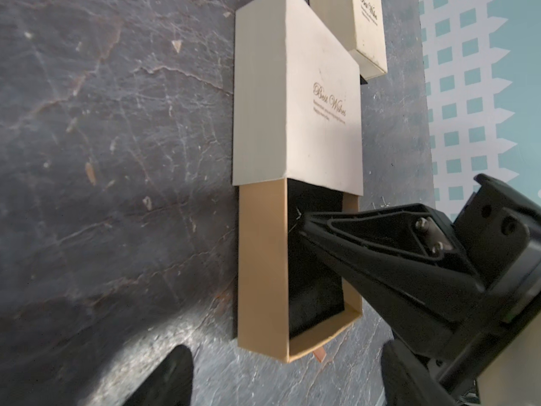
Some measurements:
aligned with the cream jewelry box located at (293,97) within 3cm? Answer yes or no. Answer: no
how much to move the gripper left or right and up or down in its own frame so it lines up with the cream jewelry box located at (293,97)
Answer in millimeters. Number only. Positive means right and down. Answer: 4, -67
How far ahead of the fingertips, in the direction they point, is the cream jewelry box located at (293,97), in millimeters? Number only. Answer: 82
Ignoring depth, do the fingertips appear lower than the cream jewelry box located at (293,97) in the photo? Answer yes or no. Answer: yes
